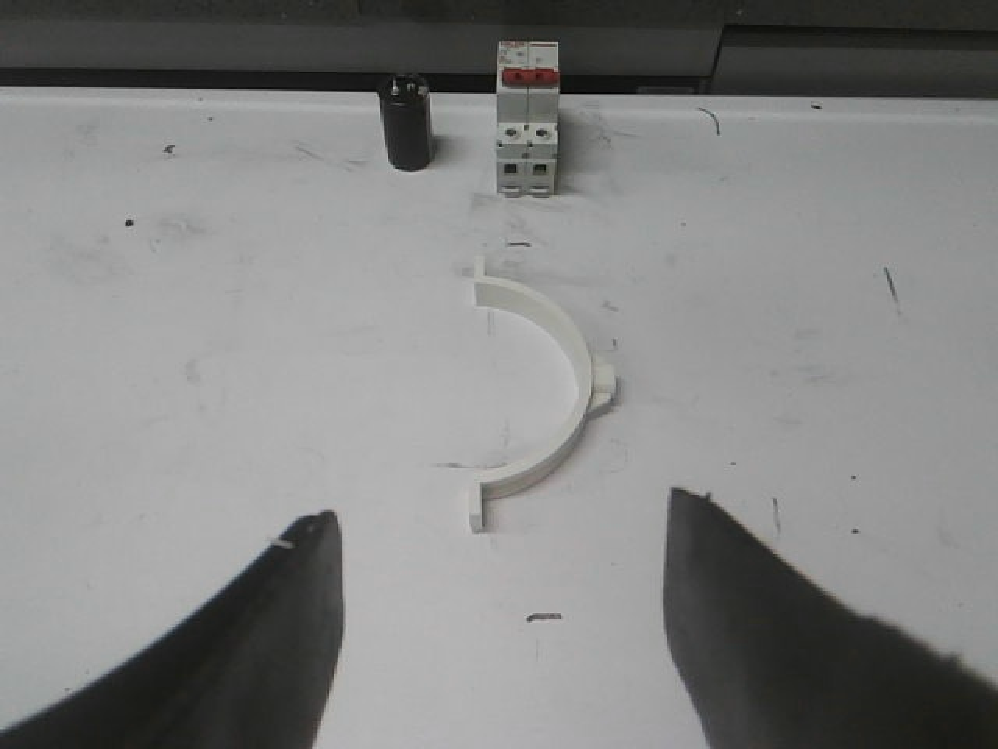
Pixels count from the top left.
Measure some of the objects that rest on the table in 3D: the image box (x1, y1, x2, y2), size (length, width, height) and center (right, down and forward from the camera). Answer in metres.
1. white curved plastic bracket: [469, 256, 616, 532], [0.139, 0.071, 0.017], [0.022, 0.007, 0.388] m

